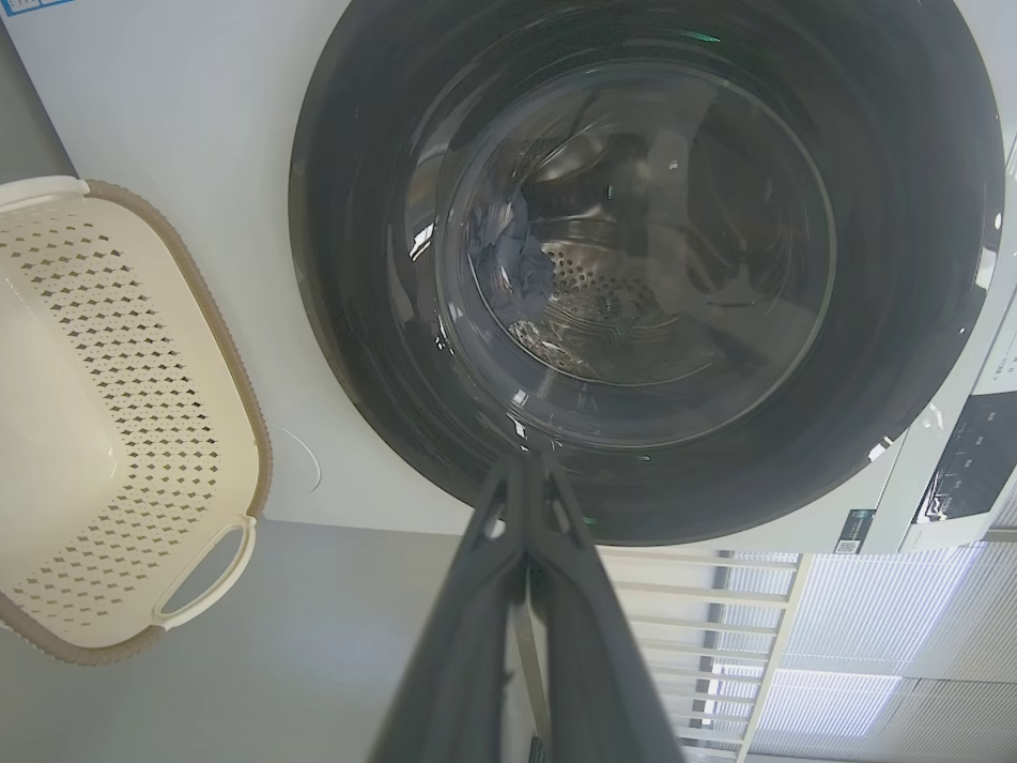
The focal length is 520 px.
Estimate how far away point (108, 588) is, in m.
0.38
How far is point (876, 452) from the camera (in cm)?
39.1
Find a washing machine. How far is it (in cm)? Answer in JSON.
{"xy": [652, 239], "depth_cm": 40.8}
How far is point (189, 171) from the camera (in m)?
0.38
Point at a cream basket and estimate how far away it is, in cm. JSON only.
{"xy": [63, 442], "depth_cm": 41.5}
